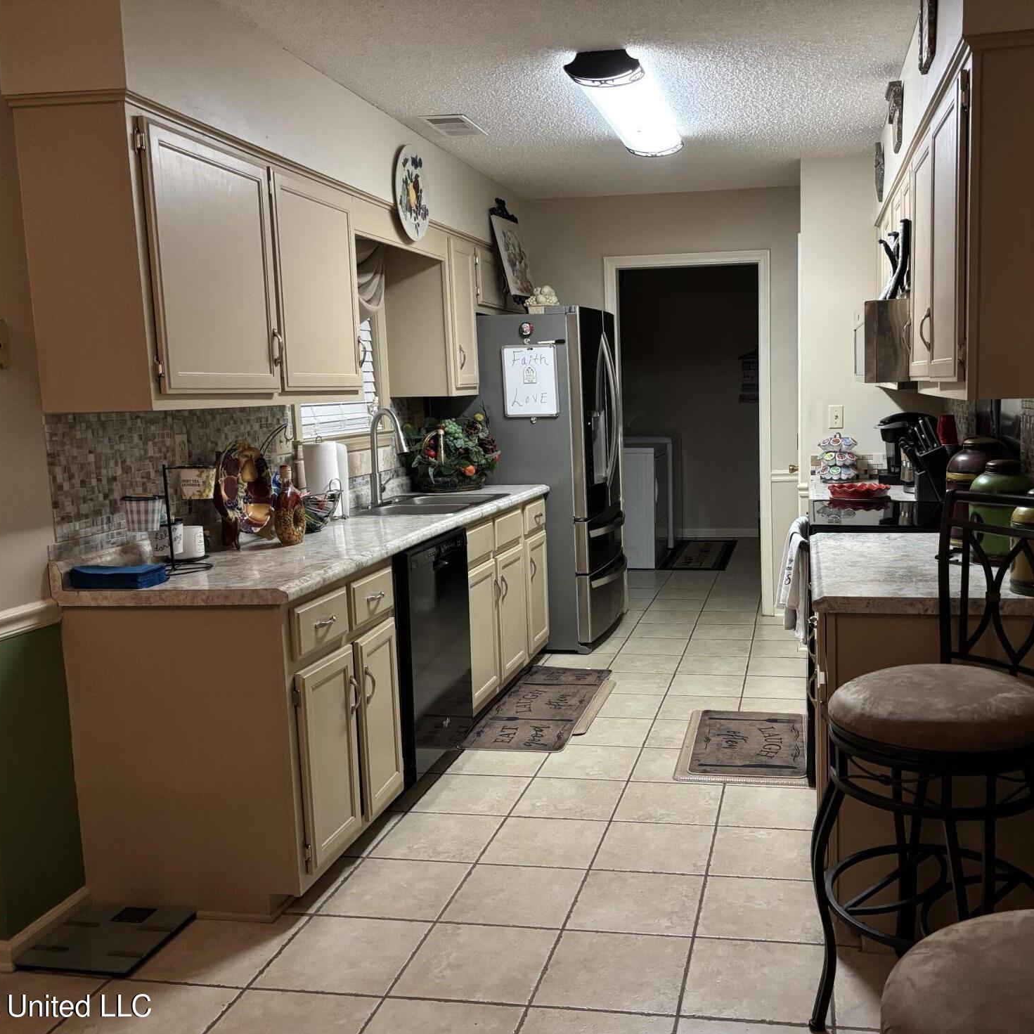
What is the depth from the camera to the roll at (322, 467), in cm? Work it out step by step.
Opposite edges: (320, 441), (320, 493)
Actual span across the line of sight ≈ 20.4 cm
Span in pixels = 493 - 441 = 52 px
Focal length ≈ 1060 px
Distance from the camera = focal length * actual span / span in pixels = 1060 * 20.4 / 52 = 415.8 cm
